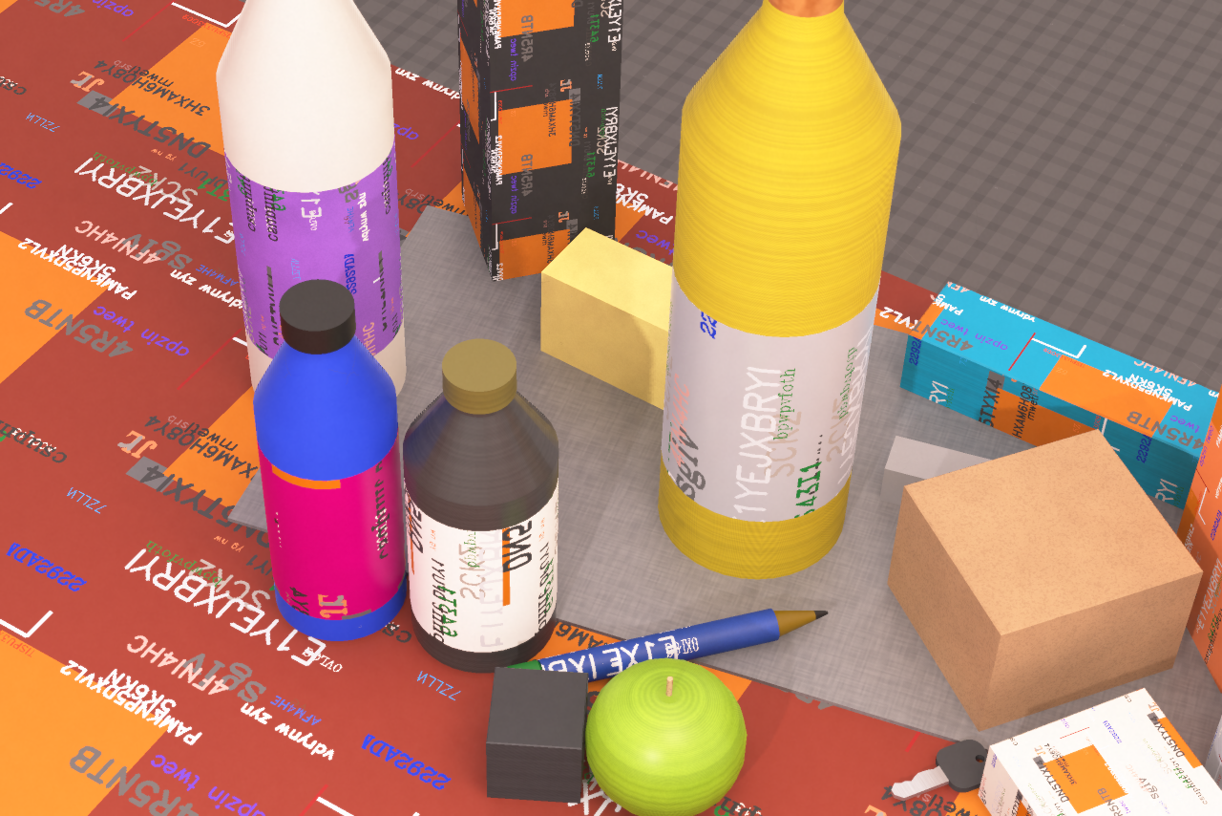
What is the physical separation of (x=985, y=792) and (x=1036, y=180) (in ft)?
5.404

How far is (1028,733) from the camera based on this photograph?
0.992m

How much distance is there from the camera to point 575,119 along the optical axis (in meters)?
1.163

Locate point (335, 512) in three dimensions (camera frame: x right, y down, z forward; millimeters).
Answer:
(-115, 44, 1001)

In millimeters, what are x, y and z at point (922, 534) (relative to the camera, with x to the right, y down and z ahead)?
(135, 55, 1039)

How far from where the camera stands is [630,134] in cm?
260.8

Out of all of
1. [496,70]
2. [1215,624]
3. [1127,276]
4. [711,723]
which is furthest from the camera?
[1127,276]

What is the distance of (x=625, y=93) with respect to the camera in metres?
2.657

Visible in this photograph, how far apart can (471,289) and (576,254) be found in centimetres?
8.1

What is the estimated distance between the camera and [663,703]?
96.9 centimetres

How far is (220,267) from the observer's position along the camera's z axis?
1.231m

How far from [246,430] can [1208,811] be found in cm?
48.1

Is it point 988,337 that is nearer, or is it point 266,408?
point 266,408

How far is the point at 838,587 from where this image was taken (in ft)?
3.582

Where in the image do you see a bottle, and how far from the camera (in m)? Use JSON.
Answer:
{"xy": [481, 515], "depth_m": 0.977}

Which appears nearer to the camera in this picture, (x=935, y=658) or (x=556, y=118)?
(x=935, y=658)

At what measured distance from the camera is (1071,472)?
105.2 cm

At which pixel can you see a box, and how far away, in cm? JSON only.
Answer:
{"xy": [1041, 578], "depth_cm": 100.9}

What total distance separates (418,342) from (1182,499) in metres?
0.379
